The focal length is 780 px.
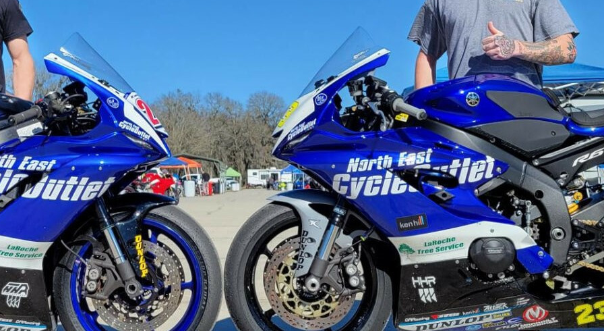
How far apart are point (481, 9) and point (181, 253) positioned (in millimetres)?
2004

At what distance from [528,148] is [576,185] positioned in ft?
1.08

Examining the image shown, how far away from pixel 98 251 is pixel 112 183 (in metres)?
0.33

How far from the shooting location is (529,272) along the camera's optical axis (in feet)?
11.6

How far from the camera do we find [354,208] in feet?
11.8

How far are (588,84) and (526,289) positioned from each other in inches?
493

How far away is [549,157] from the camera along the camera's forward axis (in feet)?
11.9

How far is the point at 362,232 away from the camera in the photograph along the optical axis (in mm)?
3625

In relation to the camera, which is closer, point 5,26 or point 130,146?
point 130,146

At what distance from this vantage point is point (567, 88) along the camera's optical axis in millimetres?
14909

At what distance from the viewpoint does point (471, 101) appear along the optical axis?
11.8ft

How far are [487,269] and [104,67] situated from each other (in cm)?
198

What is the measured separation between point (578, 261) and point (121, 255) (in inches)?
80.0

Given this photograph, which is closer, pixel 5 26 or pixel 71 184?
pixel 71 184

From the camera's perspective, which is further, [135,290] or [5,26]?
[5,26]

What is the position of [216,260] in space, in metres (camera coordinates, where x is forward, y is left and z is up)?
(3.52, 0.39, -0.43)

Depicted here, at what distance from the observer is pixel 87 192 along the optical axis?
3372 mm

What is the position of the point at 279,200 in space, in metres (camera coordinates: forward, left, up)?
(3.61, 0.11, -0.16)

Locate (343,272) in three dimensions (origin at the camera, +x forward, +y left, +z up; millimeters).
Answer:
(3574, -184, -489)

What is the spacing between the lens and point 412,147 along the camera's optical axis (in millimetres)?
3561

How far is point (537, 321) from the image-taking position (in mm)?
3485
